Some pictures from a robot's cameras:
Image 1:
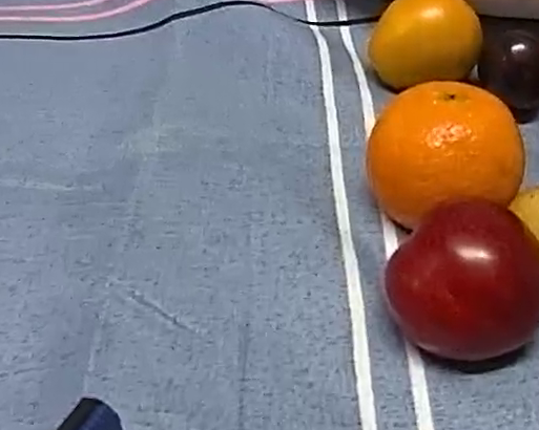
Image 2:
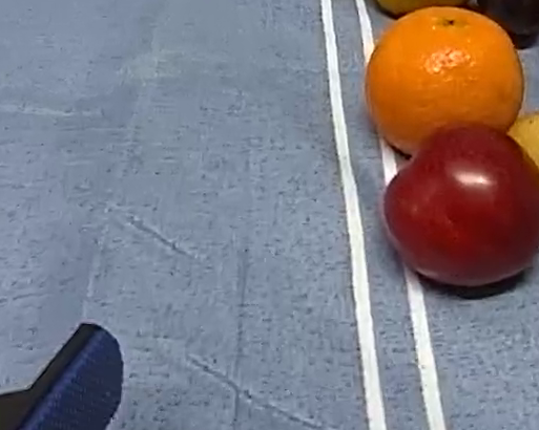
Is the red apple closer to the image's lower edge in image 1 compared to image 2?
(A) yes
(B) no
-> A
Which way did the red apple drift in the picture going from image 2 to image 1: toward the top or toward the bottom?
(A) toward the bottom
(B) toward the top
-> A
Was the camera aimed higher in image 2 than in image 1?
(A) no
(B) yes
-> A
